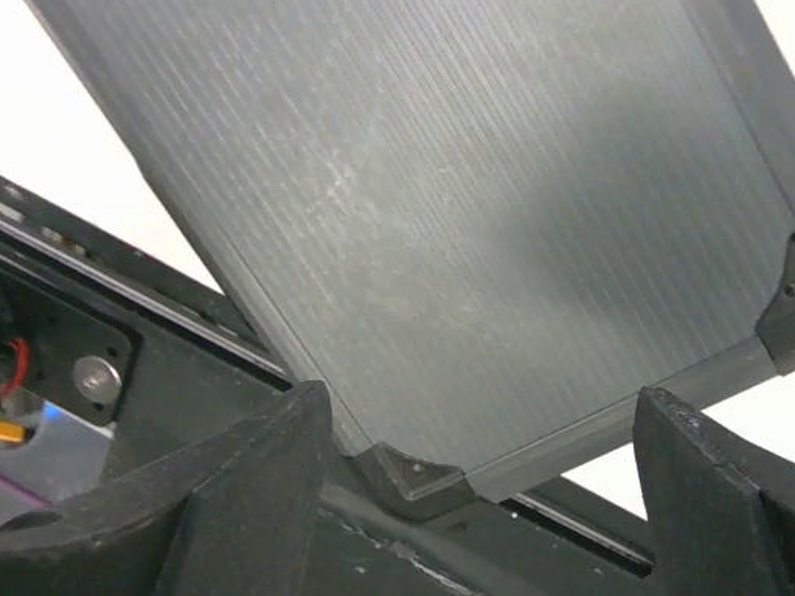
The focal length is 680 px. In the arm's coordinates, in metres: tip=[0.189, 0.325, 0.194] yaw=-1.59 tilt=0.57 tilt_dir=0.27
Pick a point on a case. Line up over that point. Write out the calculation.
Case: at (482, 151)
Going straight down, the gripper lands at: (531, 282)
Error right in the picture ≈ -0.017 m
Error up in the picture ≈ 0.045 m
Picture right, in the arm's axes = (cos(yaw), sin(yaw)) = (cos(-1.59), sin(-1.59)) = (-0.019, -1.000)
Picture up, in the arm's axes = (-sin(yaw), cos(yaw)) = (1.000, -0.019)
Move = error right × picture right + error up × picture up = -0.017 × (-0.019, -1.000) + 0.045 × (1.000, -0.019) = (0.045, 0.016) m
Goal = tip + move = (0.189, 0.325) + (0.045, 0.016) = (0.234, 0.341) m
Length of the move = √(0.045² + 0.016²) = 0.048 m
Already lined up (within 0.02 m)? 0.048 ≥ 0.02, so no
